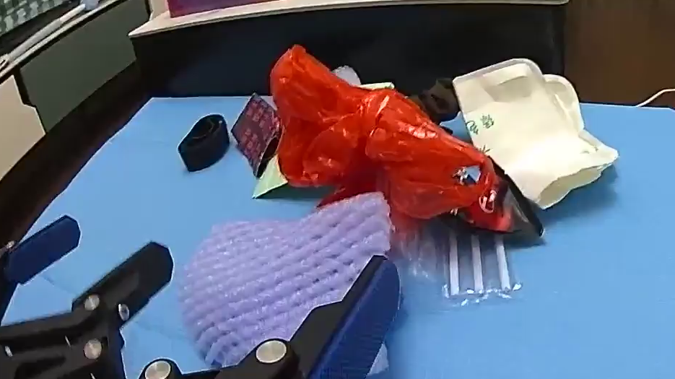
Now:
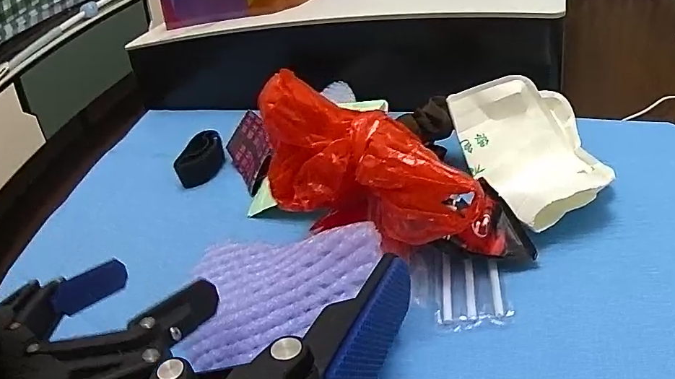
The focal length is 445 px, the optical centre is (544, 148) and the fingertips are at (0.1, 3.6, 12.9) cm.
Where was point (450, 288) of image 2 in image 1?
[457, 262]
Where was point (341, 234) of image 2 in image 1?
[351, 206]
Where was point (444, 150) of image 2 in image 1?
[450, 131]
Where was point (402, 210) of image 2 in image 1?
[412, 183]
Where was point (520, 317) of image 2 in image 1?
[527, 291]
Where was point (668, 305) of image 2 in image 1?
[672, 283]
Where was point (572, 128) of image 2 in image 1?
[576, 111]
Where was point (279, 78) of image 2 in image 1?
[291, 54]
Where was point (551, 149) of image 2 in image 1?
[554, 132]
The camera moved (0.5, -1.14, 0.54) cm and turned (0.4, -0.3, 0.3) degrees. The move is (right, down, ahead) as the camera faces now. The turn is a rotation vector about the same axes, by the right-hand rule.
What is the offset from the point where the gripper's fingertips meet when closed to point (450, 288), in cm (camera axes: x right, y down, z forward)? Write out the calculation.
Match in image 1: (457, 262)
Lens distortion: too large to triangulate
Depth by eye ~ 24.4 cm
Right of the camera ~ -5.5 cm
Down from the camera ~ 8.1 cm
Offset = (right, down, depth) - fingertips = (-5.5, 8.1, 24.4) - (0.1, 3.6, 12.9) = (-5.6, 4.5, 11.5) cm
If I closed now, would that point be between the fingertips? no
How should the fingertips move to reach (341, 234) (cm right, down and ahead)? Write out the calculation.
Match in image 1: (351, 206)
Lens distortion: too large to triangulate
Depth by eye ~ 19.4 cm
Right of the camera ~ -9.7 cm
Down from the camera ~ 4.1 cm
Offset = (right, down, depth) - fingertips = (-9.7, 4.1, 19.4) - (0.1, 3.6, 12.9) = (-9.8, 0.5, 6.5) cm
If I closed now, would that point be between the fingertips? no
